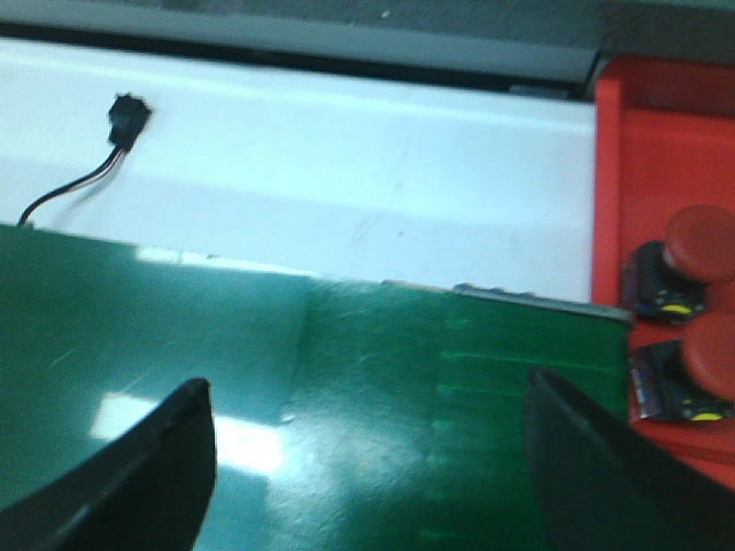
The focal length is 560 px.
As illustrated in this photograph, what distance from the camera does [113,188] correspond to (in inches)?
14.79

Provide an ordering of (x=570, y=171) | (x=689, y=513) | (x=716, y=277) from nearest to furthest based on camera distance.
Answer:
(x=689, y=513), (x=716, y=277), (x=570, y=171)

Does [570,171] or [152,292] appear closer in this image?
[152,292]

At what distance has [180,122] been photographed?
1.297ft

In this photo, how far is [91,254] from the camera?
0.917 ft

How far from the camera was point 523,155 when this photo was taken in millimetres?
365

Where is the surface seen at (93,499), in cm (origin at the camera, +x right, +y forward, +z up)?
(-3.4, 7.2, -3.0)

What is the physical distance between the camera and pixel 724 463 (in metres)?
0.277

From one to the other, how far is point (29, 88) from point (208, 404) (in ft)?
1.335

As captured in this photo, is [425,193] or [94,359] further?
[425,193]

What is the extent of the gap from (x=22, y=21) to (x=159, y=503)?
0.464 metres

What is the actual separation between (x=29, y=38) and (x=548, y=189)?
1.321ft

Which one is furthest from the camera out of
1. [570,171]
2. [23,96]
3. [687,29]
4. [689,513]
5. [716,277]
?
[23,96]

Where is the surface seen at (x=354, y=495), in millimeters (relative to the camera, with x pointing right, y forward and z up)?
(-4, 230, -94)

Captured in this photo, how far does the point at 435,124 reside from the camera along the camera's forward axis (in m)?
0.379

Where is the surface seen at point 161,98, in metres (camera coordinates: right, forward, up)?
(-0.144, 0.405, 0.117)

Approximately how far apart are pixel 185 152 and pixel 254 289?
0.535ft

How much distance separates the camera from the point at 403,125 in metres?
0.381

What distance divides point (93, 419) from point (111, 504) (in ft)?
0.659

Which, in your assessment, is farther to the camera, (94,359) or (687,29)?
(687,29)

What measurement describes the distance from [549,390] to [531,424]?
12 millimetres

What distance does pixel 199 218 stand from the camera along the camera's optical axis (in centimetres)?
36.3

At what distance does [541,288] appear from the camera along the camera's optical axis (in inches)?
12.92
